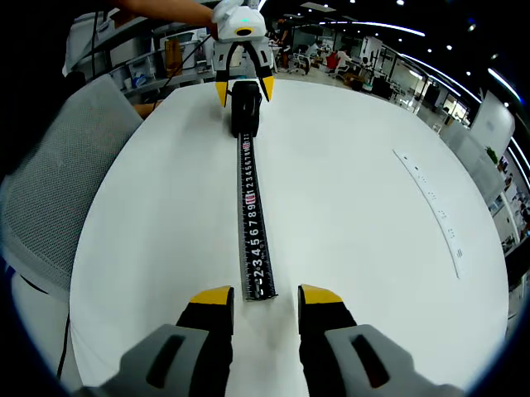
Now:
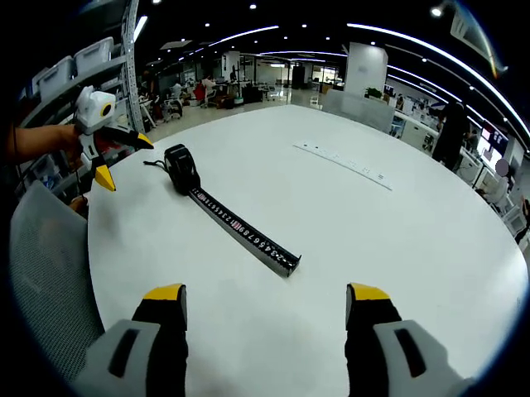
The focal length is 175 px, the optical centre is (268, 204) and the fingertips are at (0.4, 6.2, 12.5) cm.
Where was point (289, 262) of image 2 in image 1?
[262, 288]
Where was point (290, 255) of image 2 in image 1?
[270, 281]
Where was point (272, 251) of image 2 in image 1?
[258, 259]
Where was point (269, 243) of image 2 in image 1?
[263, 247]
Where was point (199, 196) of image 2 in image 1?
[244, 144]
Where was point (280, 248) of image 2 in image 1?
[267, 263]
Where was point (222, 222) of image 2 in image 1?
[240, 185]
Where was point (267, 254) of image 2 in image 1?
[248, 258]
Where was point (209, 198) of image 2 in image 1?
[251, 150]
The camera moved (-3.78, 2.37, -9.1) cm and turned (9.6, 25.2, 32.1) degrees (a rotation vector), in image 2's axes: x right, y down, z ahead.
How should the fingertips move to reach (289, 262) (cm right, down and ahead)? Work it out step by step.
Match in image 1: (262, 288)
Lens distortion: small
With the camera's turn undone = (262, 288) rotated by (-9.6, -25.2, -32.1) degrees = (244, 344)
Parallax in y = 344 - 262 = 82 px
Pixels from centre = 344 - 204 = 140 px
Depth = (focal length · move down - pixels from centre · move ahead) / parallax = (175 · 2.37 - 140 · (-9.1)) / 82 = (414.75 - (-1274)) / 82 = 1688.75 / 82 = 20.6 cm
Right of the camera ≈ 2.5 cm
Down from the camera ≈ 7.1 cm
Offset = (right, down, depth) - fingertips = (2.5, 7.1, 20.6) - (0.4, 6.2, 12.5) = (2.1, 0.9, 8.1) cm
Is that point where the fingertips would close? no
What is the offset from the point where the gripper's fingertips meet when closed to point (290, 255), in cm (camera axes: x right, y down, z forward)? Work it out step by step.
Match in image 1: (270, 281)
Lens distortion: small
With the camera's turn undone = (270, 281) rotated by (-9.6, -25.2, -32.1) degrees = (247, 329)
Parallax in y = 329 - 255 = 74 px
Pixels from centre = 329 - 204 = 125 px
Depth = (focal length · move down - pixels from centre · move ahead) / parallax = (175 · 2.37 - 125 · (-9.1)) / 74 = (414.75 - (-1137.5)) / 74 = 1552.25 / 74 = 21.0 cm
Right of the camera ≈ 2.7 cm
Down from the camera ≈ 6.3 cm
Offset = (right, down, depth) - fingertips = (2.7, 6.3, 21.0) - (0.4, 6.2, 12.5) = (2.3, 0.1, 8.5) cm
Is that point where the fingertips would close? no
